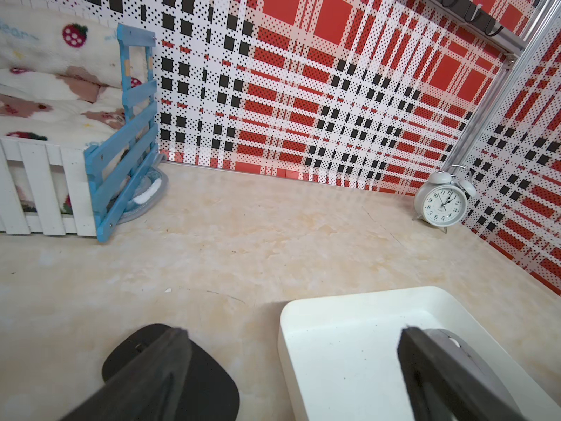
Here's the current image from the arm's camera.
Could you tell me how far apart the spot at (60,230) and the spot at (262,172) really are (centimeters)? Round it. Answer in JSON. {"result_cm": 45}
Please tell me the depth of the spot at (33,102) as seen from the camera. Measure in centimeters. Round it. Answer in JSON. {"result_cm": 32}
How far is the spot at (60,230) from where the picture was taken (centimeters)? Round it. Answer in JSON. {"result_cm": 28}
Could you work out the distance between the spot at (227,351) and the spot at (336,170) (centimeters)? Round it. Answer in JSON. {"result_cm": 59}
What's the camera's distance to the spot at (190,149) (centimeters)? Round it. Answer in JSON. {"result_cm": 57}
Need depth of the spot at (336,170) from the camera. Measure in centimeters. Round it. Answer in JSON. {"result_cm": 72}
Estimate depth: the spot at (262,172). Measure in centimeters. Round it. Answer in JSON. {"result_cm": 66}
